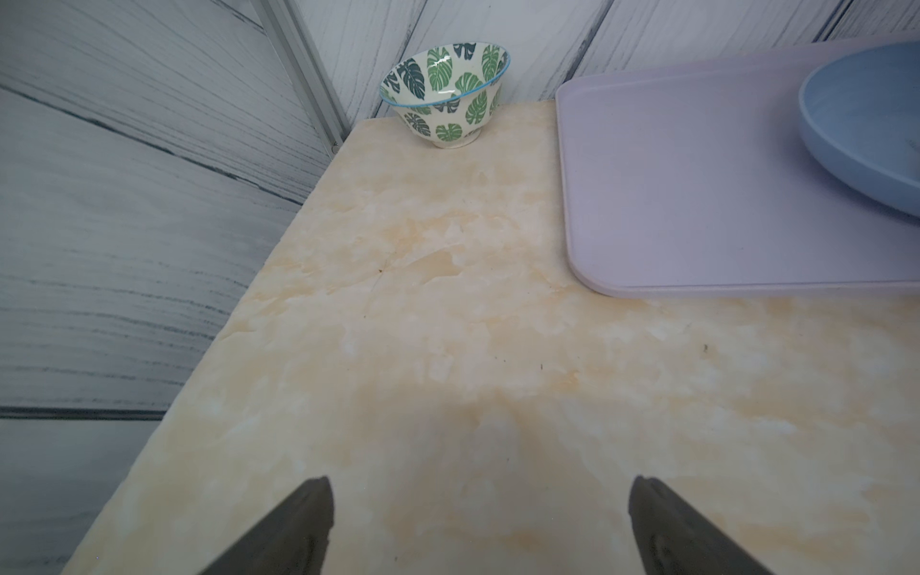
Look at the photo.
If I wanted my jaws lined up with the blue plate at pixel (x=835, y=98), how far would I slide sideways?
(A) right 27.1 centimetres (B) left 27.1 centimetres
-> A
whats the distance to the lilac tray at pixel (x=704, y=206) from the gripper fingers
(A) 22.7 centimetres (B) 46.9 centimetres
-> A
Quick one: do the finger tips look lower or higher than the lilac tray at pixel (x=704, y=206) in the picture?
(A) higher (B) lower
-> B
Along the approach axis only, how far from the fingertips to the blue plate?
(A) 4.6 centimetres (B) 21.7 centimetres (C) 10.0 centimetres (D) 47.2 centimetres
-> B
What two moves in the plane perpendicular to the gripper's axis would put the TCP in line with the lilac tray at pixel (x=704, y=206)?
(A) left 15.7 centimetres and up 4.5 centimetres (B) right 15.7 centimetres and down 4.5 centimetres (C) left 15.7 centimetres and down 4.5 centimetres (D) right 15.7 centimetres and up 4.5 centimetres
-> D
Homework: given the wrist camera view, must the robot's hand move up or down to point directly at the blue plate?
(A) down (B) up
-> B
